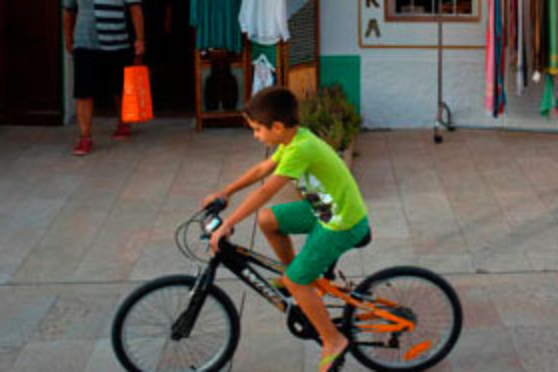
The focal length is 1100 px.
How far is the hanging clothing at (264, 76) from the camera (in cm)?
989.8
